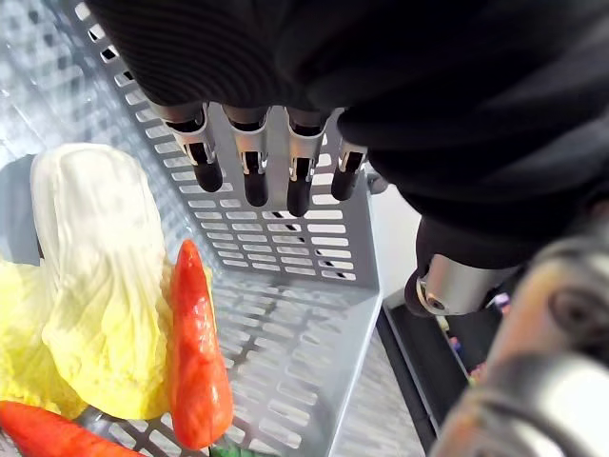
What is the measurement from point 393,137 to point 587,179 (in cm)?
5.7

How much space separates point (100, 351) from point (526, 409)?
0.704 feet

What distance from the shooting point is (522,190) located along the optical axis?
0.093 meters

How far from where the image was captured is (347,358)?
0.795ft

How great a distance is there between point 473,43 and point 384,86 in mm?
21

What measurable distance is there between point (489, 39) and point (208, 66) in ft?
0.233

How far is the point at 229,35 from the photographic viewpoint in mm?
71

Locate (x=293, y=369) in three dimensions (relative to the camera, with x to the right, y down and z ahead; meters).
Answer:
(-0.016, 0.114, 0.247)

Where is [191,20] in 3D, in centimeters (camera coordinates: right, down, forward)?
(-2.9, -5.1, 6.8)

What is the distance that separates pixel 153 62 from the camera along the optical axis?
82 mm

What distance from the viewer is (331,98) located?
0.089 m

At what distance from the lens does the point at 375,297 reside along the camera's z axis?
0.946 ft

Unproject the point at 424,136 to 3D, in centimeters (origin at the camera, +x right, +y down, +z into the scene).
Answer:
(3.1, -2.8, 8.0)

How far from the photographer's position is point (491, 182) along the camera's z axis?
9.4cm

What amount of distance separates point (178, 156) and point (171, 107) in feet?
0.644

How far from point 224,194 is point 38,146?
0.460 feet

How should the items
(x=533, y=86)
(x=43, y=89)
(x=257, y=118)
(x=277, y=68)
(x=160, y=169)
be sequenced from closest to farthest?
(x=533, y=86) → (x=277, y=68) → (x=257, y=118) → (x=43, y=89) → (x=160, y=169)

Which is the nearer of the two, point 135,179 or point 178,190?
point 135,179

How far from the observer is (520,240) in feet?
0.364

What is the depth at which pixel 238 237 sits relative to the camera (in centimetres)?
32.7

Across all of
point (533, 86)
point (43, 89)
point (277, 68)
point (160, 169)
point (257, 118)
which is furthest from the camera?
point (160, 169)

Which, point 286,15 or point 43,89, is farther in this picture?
point 43,89
